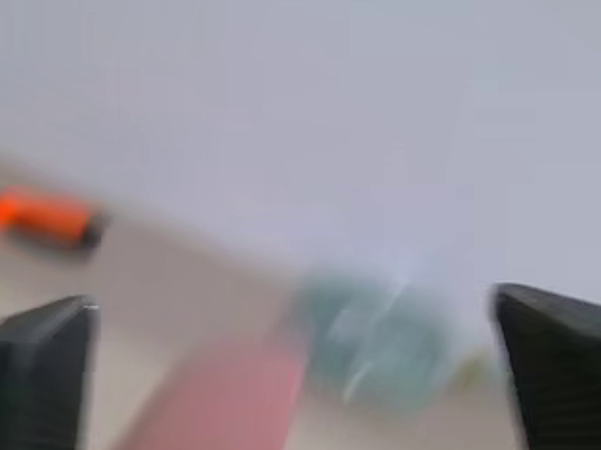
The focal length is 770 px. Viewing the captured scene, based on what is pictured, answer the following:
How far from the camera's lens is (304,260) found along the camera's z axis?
63.2 centimetres

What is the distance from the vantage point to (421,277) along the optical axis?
0.622 meters

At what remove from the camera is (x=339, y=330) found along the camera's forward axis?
52.8 cm

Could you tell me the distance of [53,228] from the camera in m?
0.564

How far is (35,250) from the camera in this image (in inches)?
21.31

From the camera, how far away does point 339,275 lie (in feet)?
2.037

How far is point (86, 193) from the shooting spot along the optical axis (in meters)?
0.652

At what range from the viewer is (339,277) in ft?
2.018

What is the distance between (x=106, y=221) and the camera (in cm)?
61.7
